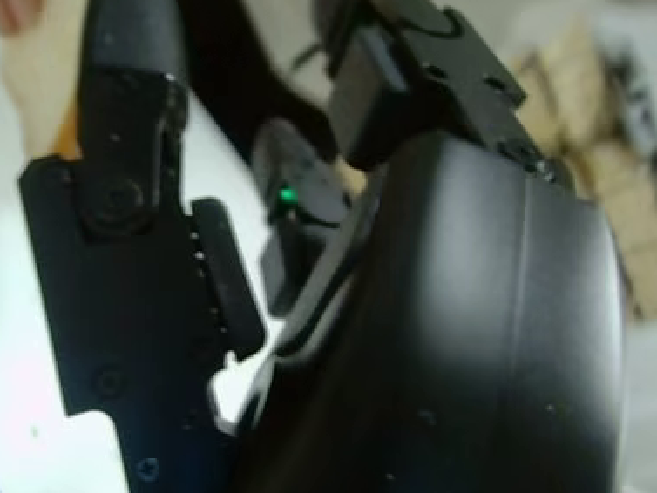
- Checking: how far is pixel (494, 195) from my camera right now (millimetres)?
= 75
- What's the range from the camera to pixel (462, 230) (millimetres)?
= 70
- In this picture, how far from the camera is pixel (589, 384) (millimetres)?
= 67
